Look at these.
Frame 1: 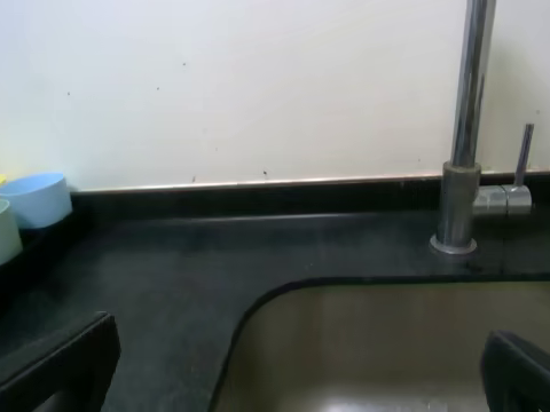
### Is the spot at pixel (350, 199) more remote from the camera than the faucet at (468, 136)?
yes

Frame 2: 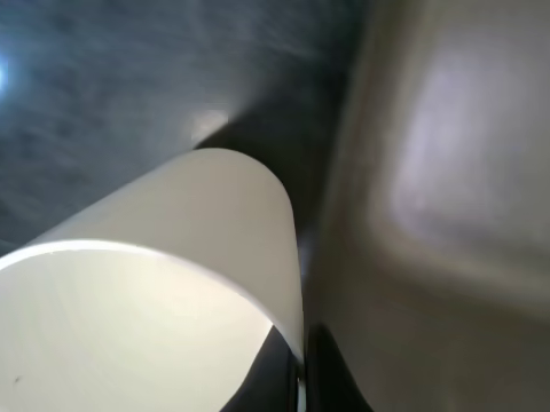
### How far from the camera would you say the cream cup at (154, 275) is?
5.0 inches

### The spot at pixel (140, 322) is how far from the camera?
4.5 inches

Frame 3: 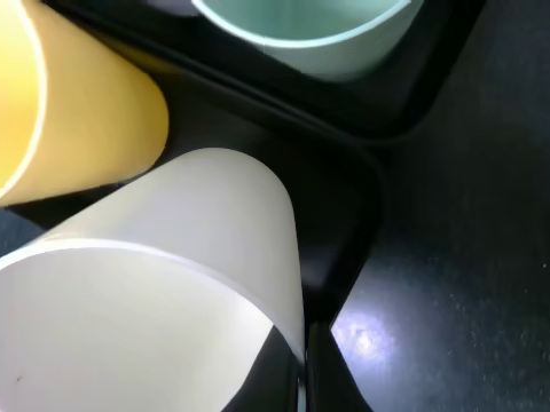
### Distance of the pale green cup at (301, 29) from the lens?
6.3 inches

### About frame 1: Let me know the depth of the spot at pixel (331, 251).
16.8 inches

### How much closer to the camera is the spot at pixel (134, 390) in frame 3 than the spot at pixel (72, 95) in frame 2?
1.9 inches

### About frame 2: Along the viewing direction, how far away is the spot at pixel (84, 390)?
3.7 inches

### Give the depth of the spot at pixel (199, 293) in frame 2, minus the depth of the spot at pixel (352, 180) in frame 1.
-14.4 inches

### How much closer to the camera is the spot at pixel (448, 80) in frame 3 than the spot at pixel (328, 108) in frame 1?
12.5 inches

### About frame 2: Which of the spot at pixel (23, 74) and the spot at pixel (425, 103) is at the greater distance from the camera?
the spot at pixel (23, 74)

